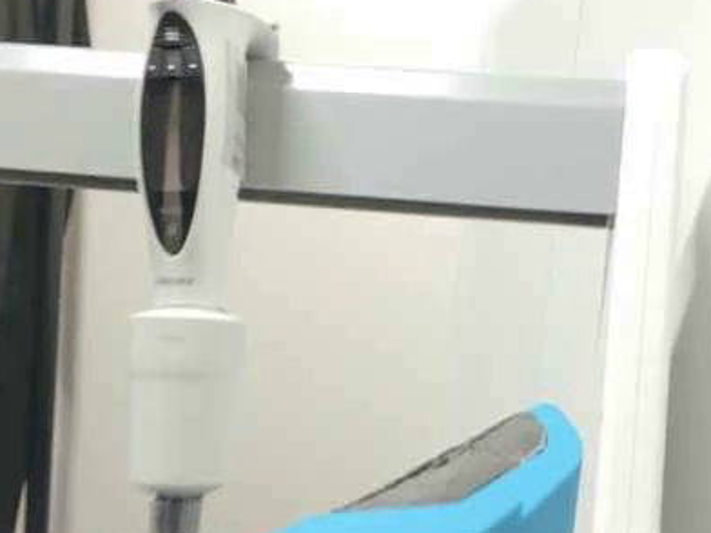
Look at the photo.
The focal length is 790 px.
How far away does the spot at pixel column 572, row 136 sit from the point where this was shot? No need to be exact. -> 0.27 metres
How far away does the spot at pixel column 525, row 258 sit from the point where this was shot? No need to be exact. -> 0.45 metres
How far into the scene is the spot at pixel column 207, row 116, counting from the camera? No need to be exact. -> 0.27 metres
depth from camera for the spot at pixel column 87, row 111
No need to be exact. -> 0.31 metres
I'd like the distance from the camera to the spot at pixel column 318, row 260. No need to be exact. -> 1.08 metres
What's the depth to the spot at pixel column 586, row 55? No need to be exact. -> 0.40 metres
